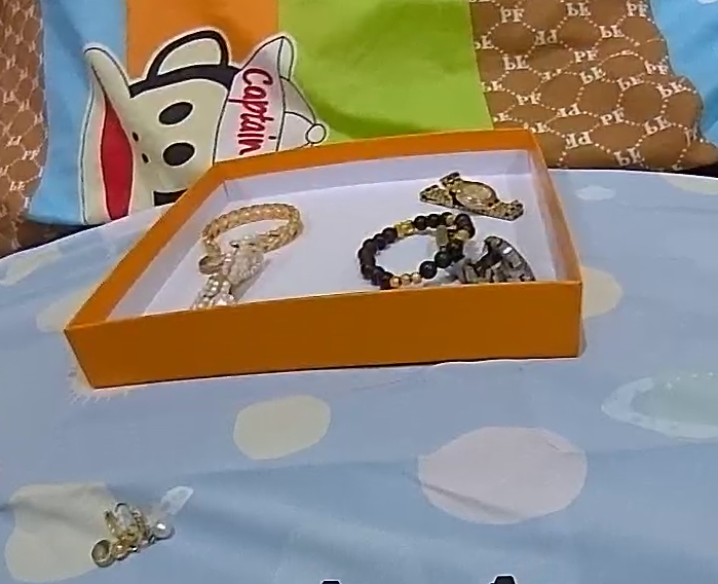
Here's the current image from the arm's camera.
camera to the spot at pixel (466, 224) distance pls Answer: 11.7 inches
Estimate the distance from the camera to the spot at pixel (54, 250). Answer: 16.9 inches
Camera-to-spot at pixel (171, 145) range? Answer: 18.8 inches
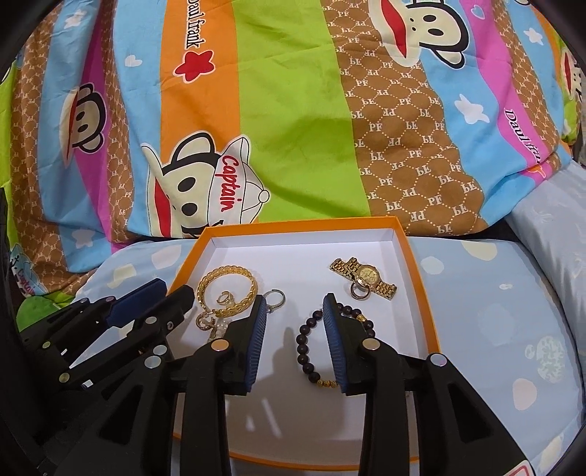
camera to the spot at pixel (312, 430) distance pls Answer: 4.3 inches
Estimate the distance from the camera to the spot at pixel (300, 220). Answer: 8.9 inches
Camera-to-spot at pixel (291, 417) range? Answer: 4.6 inches
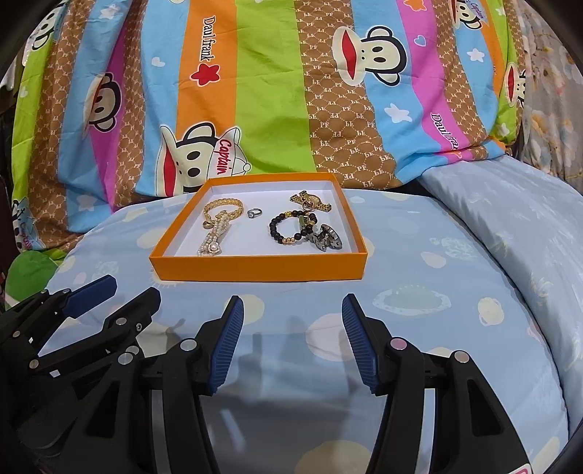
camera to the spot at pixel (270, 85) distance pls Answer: 15.2 inches
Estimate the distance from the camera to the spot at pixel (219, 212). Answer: 12.1 inches
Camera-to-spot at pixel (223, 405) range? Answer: 4.5 inches
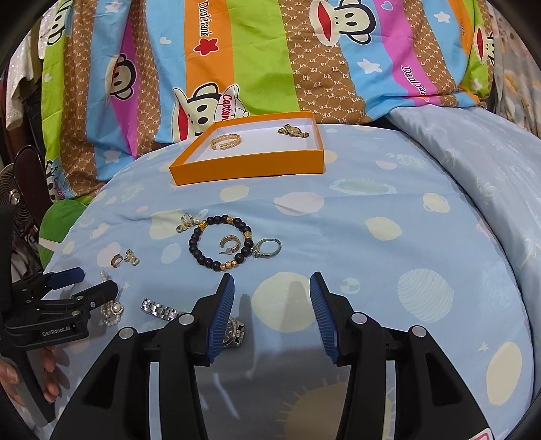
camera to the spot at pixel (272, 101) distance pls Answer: 17.0 inches
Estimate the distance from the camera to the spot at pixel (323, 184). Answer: 8.8 inches
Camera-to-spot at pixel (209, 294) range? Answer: 5.9 inches
